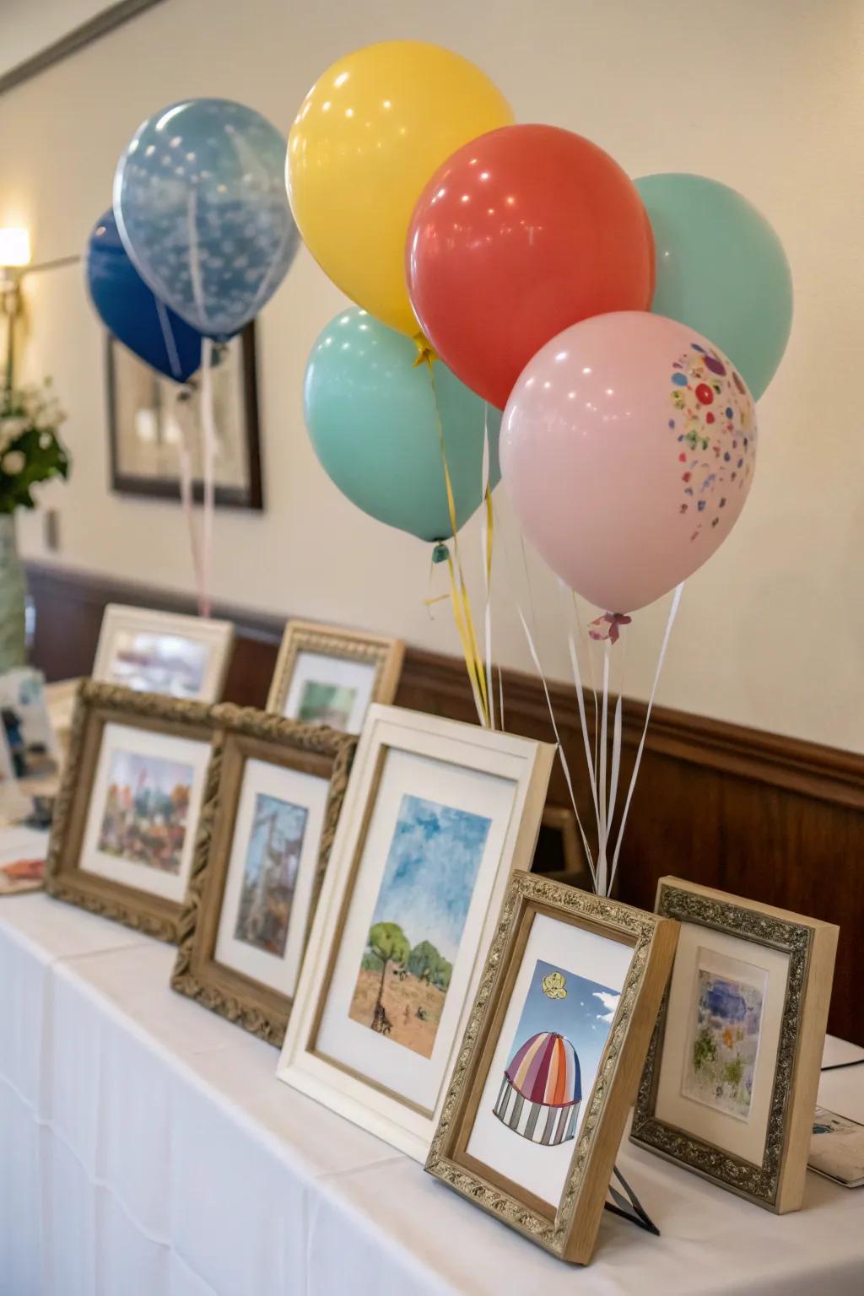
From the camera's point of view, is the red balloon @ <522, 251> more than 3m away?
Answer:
no
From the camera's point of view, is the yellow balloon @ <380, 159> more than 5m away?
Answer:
no
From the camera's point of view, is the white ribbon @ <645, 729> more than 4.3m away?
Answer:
no
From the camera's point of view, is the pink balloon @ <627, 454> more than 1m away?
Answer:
yes
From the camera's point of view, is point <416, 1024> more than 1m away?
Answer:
yes
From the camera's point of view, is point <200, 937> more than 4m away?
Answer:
no
